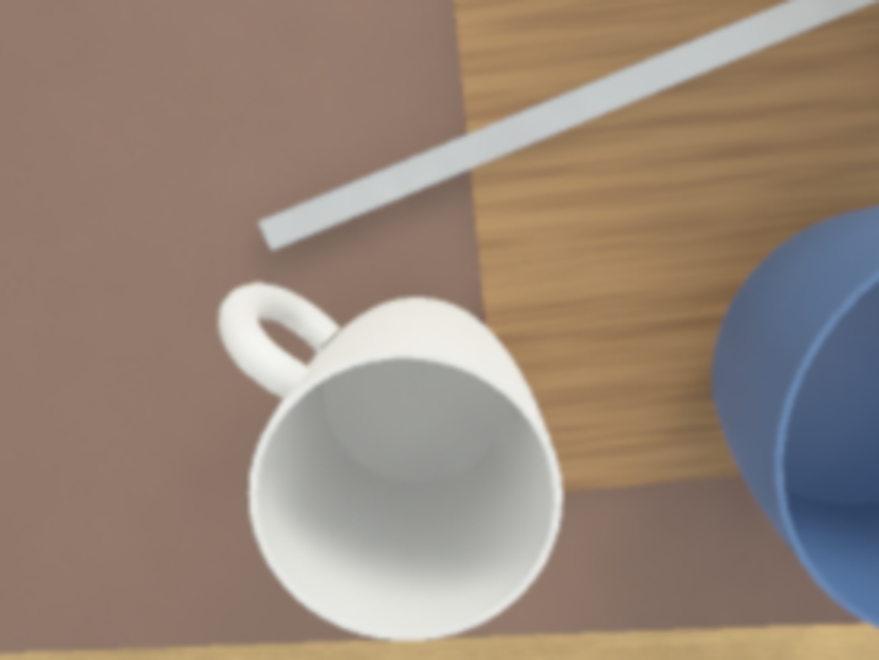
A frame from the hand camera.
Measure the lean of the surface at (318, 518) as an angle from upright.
2 deg
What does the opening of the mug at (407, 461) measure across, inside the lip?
74 mm
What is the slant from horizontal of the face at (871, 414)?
0 deg
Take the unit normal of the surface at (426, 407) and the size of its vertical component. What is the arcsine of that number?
90 deg
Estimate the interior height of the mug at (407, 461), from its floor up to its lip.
93 mm
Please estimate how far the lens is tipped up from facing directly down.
12 deg
